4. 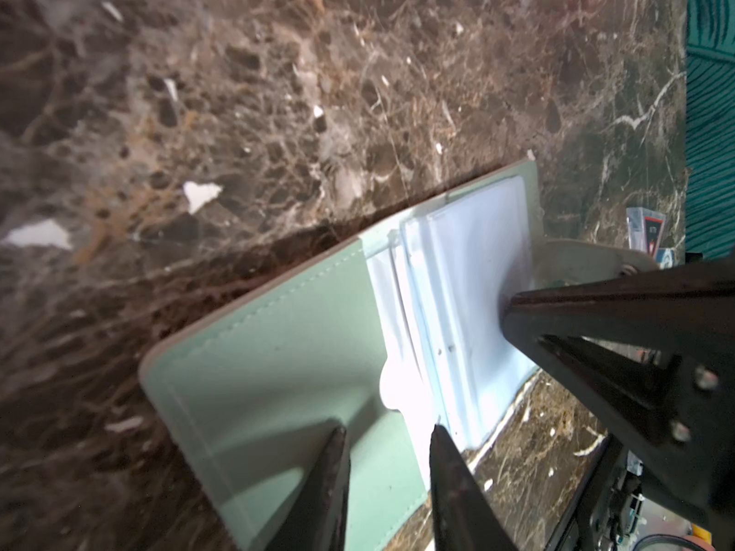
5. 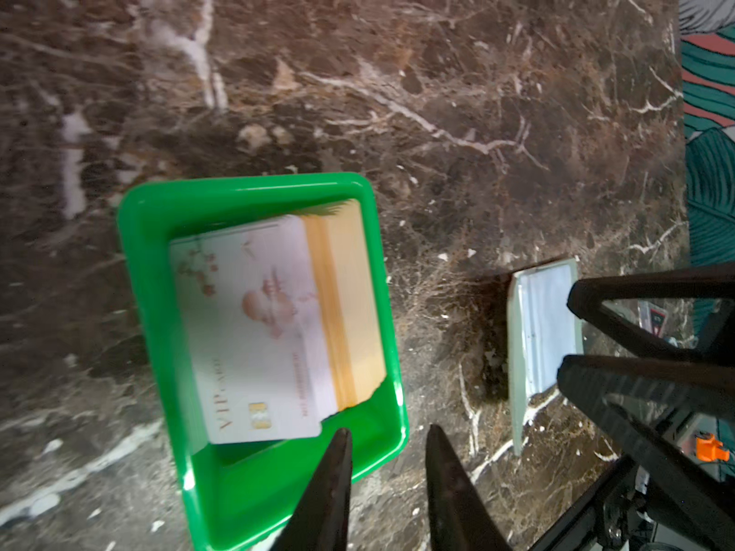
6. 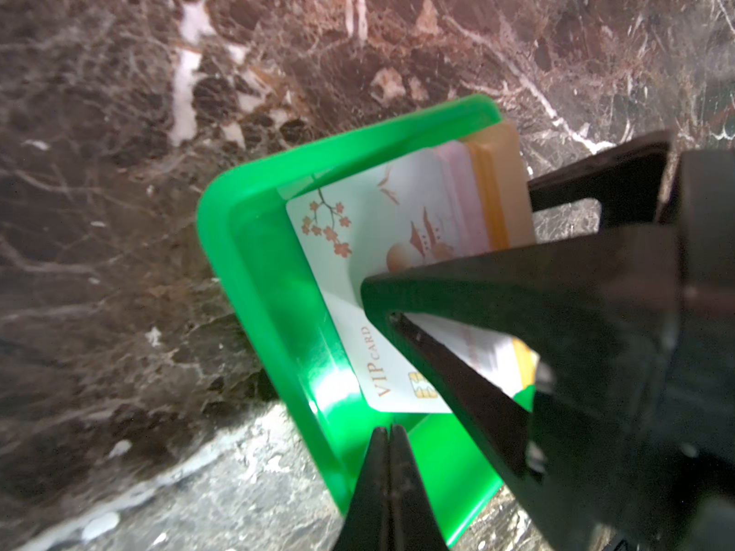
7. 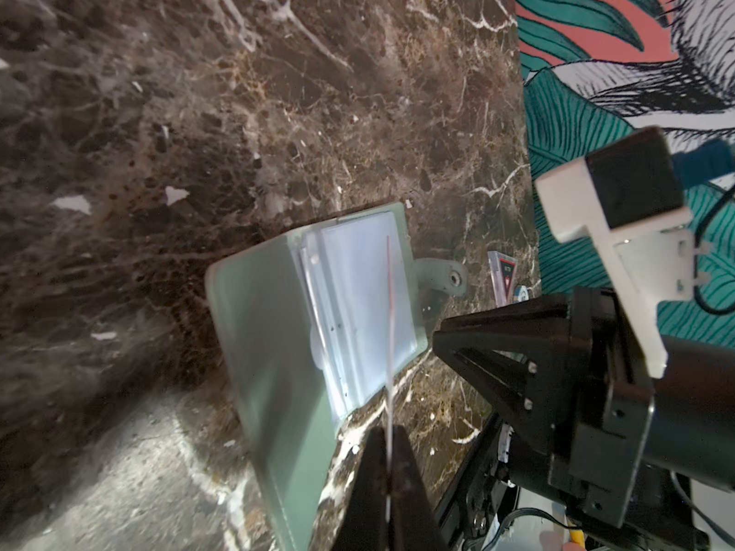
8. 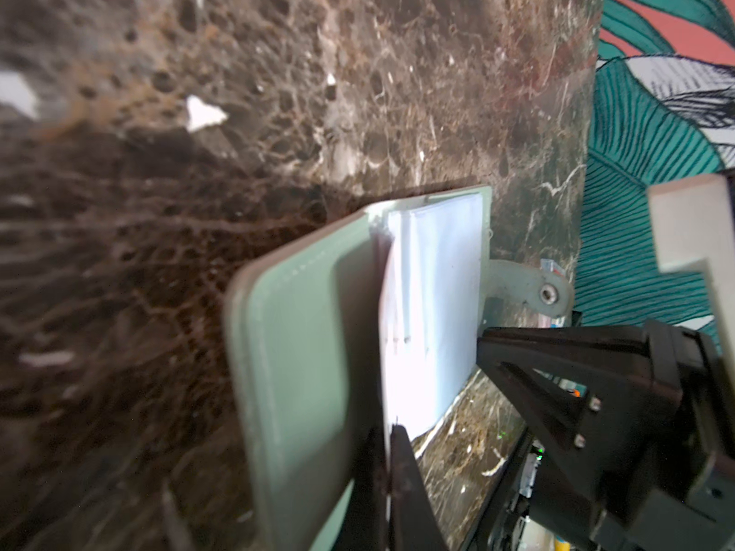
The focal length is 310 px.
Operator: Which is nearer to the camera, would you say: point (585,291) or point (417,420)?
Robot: Point (417,420)
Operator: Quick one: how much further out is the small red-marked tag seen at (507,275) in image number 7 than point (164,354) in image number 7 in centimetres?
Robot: 22.8 cm
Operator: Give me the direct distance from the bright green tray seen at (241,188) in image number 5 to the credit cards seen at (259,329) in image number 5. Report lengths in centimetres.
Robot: 5.5 cm
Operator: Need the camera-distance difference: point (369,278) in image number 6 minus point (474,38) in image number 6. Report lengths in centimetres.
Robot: -4.2 cm
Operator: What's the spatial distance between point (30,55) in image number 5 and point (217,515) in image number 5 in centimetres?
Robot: 18.2 cm
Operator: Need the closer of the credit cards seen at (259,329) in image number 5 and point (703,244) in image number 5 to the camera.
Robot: The credit cards seen at (259,329) in image number 5
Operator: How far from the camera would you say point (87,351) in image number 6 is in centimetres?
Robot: 9.0 cm
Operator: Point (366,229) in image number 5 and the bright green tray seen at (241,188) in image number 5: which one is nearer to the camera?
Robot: The bright green tray seen at (241,188) in image number 5
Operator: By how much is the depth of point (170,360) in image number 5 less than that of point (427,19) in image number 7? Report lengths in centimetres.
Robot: 13.0 cm
